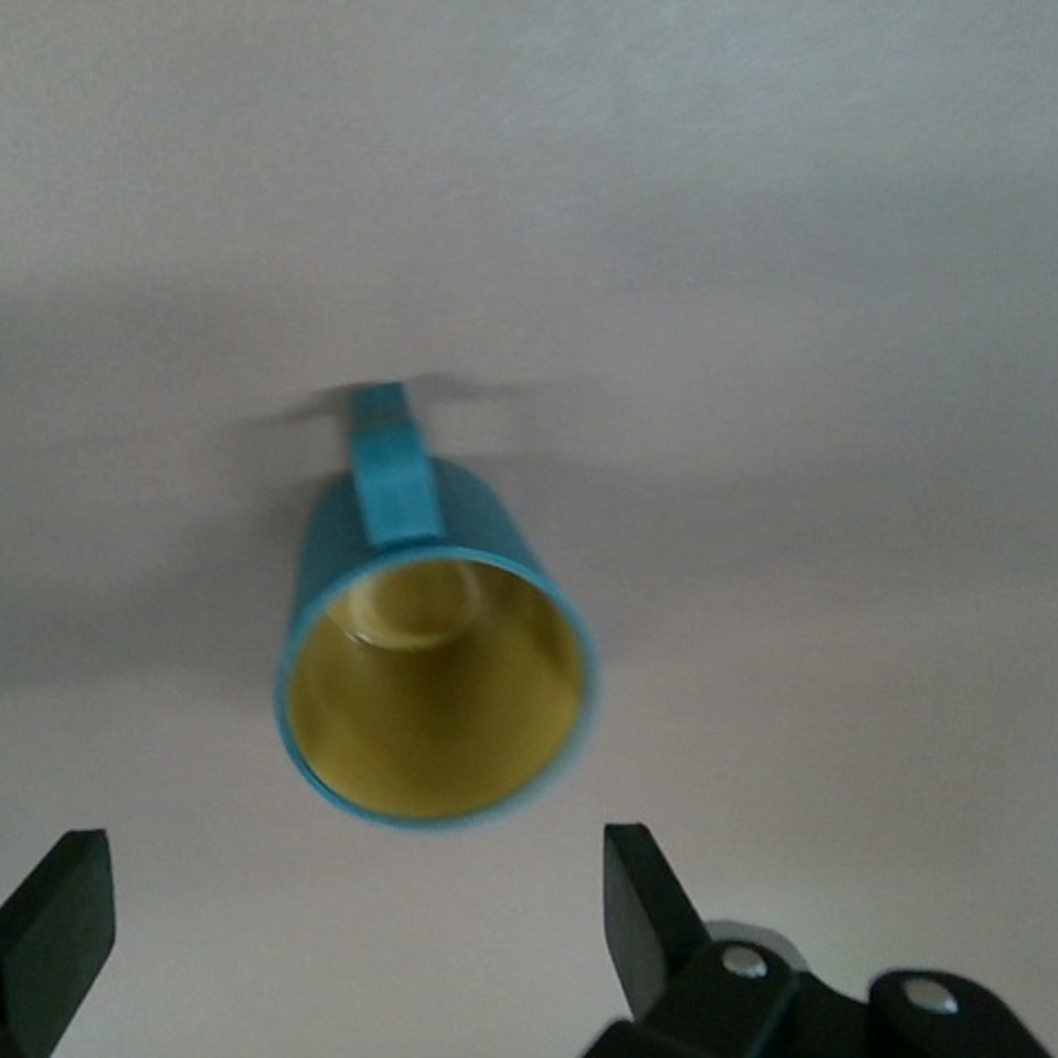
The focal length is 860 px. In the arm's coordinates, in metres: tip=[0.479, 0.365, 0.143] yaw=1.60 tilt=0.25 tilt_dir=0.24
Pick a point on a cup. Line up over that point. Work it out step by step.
Cup: at (437, 673)
Where the gripper would land: (357, 557)
Offset right in the image: about 0.026 m
Offset up in the image: about -0.035 m
Image right, in the arm's axes = (cos(yaw), sin(yaw)) = (cos(1.60), sin(1.60)) = (-0.029, 1.000)
Image up, in the arm's axes = (-sin(yaw), cos(yaw)) = (-1.000, -0.029)
Move = offset right * image right + offset up * image up = 0.026 * (-0.029, 1.000) + (-0.035) * (-1.000, -0.029) = (0.034, 0.027) m
Goal = tip + move = (0.479, 0.365) + (0.034, 0.027) = (0.513, 0.392) m
Distance to move = sqrt(0.034^2 + 0.027^2) = 0.043 m
Already lined up (within 0.02 m)? 0.043 >= 0.02, so no
